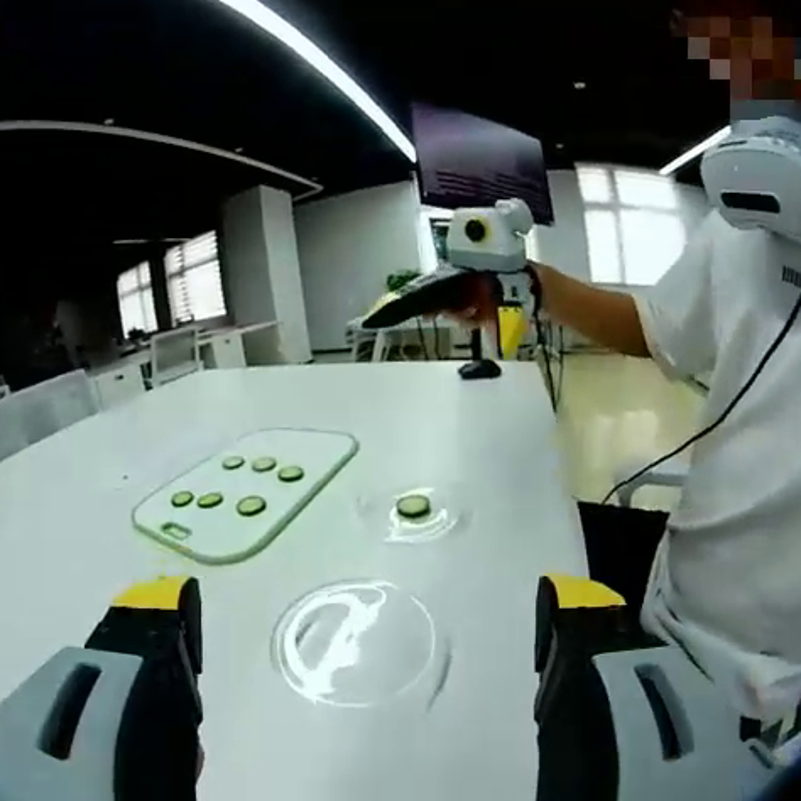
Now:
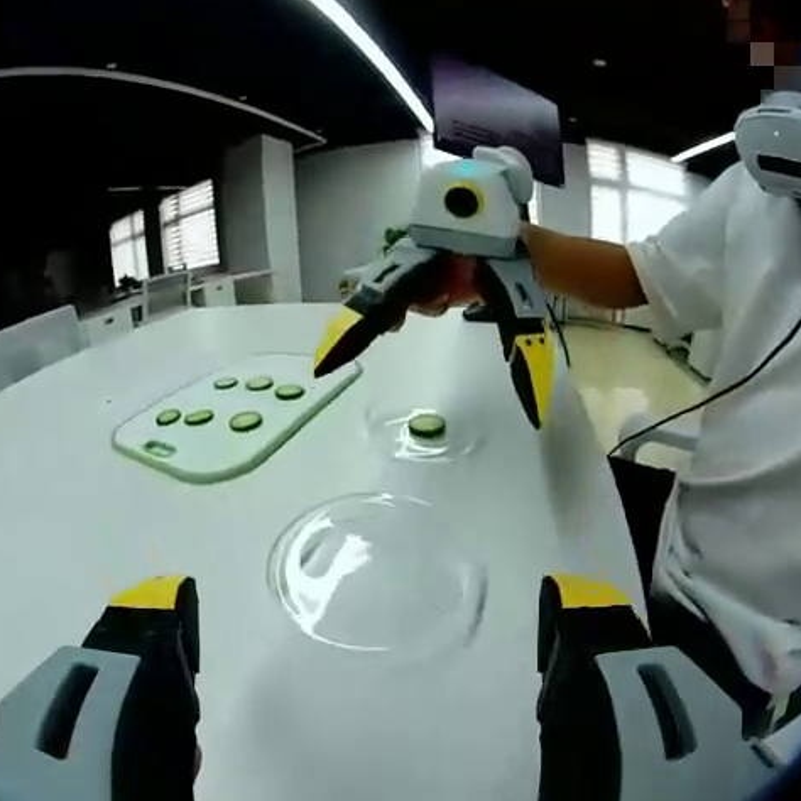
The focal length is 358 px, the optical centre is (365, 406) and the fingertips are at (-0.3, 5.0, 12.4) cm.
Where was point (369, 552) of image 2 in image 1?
[357, 631]
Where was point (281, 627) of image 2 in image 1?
[282, 691]
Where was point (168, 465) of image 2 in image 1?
[184, 547]
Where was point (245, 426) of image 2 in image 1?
[251, 510]
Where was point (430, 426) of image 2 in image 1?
[416, 507]
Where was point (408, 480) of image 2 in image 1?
[395, 564]
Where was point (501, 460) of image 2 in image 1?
[481, 534]
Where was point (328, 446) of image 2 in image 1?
[325, 531]
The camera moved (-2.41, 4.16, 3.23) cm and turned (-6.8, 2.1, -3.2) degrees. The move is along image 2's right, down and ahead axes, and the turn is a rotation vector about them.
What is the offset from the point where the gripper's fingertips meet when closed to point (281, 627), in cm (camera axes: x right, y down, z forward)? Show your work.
Match in image 1: (282, 691)
Lens distortion: too large to triangulate
Depth by eye ~ 14.4 cm
Right of the camera ~ -4.0 cm
Down from the camera ~ 10.6 cm
From the fingertips = (right, down, depth) - fingertips = (-4.0, 10.6, 14.4) - (-0.3, 5.0, 12.4) = (-3.7, 5.6, 2.0) cm
Between the fingers? no
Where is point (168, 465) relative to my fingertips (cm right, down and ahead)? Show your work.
Match in image 1: (184, 547)
Lens distortion: too large to triangulate
Depth by eye ~ 26.5 cm
Right of the camera ~ -16.6 cm
Down from the camera ~ 5.0 cm
From the fingertips = (right, down, depth) - fingertips = (-16.6, 5.0, 26.5) - (-0.3, 5.0, 12.4) = (-16.3, 0.0, 14.1) cm
Between the fingers? no
